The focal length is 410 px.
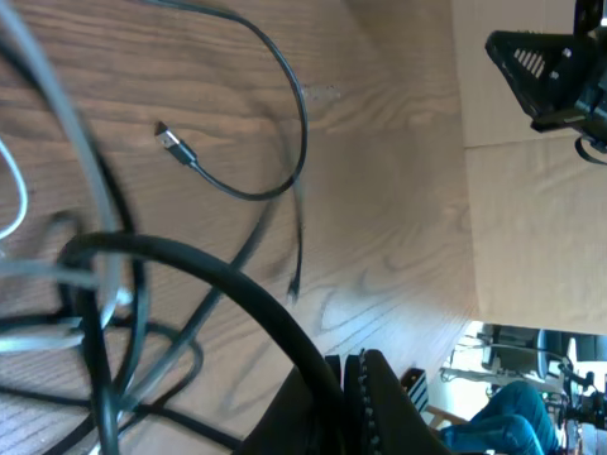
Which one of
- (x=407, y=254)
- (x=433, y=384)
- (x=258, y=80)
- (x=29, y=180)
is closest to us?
(x=29, y=180)

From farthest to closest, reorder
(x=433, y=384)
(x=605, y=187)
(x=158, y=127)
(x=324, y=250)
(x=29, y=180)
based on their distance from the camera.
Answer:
(x=433, y=384) → (x=605, y=187) → (x=324, y=250) → (x=158, y=127) → (x=29, y=180)

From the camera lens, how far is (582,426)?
1886 mm

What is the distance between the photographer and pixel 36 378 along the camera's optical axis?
0.844 ft

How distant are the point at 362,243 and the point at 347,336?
121 mm

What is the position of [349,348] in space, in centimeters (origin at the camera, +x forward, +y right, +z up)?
(51.4, 5.9, -15.2)

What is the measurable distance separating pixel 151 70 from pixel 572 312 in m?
0.880

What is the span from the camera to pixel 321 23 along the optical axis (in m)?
0.475

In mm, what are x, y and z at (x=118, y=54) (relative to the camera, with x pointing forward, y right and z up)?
(296, -127, 119)

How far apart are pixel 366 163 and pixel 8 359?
0.423 m

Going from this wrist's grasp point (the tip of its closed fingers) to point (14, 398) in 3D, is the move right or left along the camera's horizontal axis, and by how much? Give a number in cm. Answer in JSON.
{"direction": "left", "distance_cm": 17.3}

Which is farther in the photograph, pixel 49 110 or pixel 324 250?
pixel 324 250

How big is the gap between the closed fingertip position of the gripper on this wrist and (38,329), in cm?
23.4

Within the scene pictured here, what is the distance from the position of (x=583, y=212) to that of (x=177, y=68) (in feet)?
2.519

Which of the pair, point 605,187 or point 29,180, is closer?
point 29,180

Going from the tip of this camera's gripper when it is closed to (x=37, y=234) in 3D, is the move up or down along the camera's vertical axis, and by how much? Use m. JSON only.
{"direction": "up", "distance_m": 0.030}

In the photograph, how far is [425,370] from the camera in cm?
69.5

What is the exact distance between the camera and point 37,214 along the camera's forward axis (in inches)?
10.20

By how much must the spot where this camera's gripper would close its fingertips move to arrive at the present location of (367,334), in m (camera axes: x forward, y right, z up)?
(0.453, 0.078, -0.110)

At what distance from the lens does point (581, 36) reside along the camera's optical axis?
1.040ft

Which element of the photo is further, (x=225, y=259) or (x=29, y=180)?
(x=225, y=259)

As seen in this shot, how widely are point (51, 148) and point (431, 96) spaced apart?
2.067 ft

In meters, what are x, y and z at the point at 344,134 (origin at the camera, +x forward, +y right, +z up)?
(0.508, 0.052, 0.115)

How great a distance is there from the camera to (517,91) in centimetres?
33.5

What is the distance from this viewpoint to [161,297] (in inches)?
12.59

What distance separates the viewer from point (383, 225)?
1.914 ft

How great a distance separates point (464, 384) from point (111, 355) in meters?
3.041
